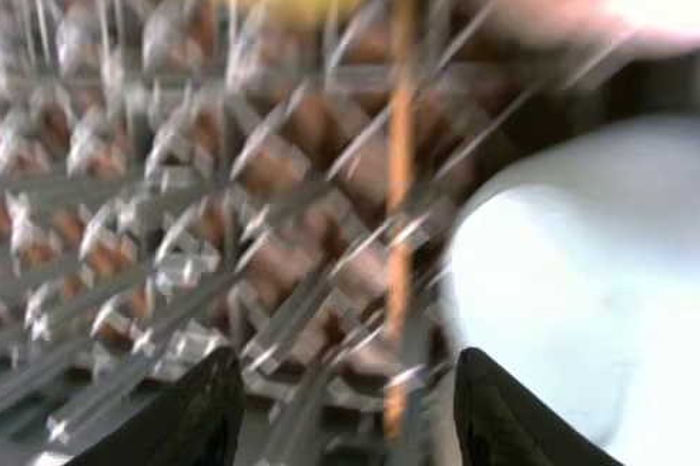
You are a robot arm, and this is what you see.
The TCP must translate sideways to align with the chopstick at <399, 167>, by 30 mm to the right.
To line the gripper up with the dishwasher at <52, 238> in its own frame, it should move 183 mm to the left and 73 mm down.
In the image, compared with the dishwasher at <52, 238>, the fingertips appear lower.
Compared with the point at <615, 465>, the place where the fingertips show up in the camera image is higher.
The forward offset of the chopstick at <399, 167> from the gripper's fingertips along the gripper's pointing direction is 144 mm.
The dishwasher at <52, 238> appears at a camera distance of 293 mm.
